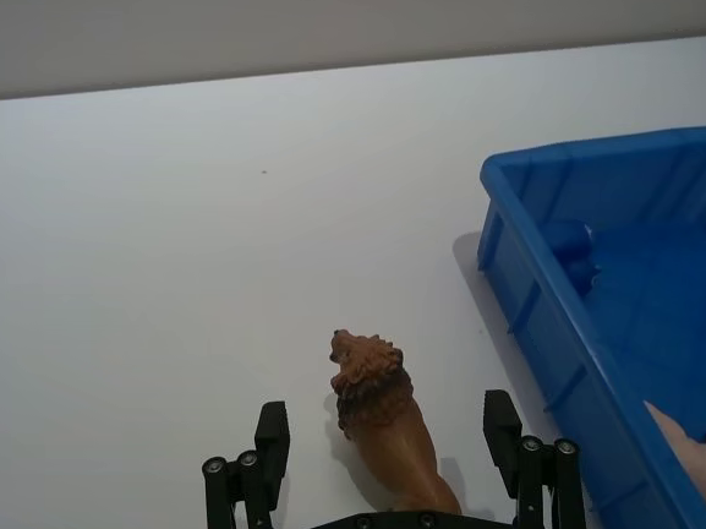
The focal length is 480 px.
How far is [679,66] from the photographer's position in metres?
0.45

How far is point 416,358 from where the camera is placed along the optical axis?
25.1 cm

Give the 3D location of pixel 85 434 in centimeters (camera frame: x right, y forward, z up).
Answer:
(-12.2, 22.2, -7.7)

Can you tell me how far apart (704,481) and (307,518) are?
15.9 cm

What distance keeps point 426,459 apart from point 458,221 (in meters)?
0.18

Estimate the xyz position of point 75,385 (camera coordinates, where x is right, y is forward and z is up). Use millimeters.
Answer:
(-135, 236, -58)

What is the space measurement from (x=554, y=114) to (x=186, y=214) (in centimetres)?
30.2

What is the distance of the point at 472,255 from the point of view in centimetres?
29.5

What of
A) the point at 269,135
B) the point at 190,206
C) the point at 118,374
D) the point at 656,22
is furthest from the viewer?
the point at 656,22

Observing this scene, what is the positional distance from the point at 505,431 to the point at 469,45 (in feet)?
1.32

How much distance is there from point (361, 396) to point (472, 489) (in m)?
0.08

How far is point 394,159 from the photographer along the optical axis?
35.0 centimetres

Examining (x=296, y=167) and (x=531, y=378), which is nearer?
(x=531, y=378)

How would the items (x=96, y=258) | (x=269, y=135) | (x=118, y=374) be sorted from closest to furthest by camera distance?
1. (x=118, y=374)
2. (x=96, y=258)
3. (x=269, y=135)

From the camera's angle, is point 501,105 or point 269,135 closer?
point 269,135

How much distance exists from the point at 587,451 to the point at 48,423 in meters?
0.24

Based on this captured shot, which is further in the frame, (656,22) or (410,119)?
(656,22)

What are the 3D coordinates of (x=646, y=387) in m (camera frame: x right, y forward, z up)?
(0.147, 0.239, -0.061)

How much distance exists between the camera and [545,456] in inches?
6.06

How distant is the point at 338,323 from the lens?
0.26 meters

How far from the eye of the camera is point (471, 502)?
21.0 centimetres

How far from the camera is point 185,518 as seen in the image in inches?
8.00

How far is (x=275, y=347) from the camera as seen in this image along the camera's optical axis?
0.832 ft
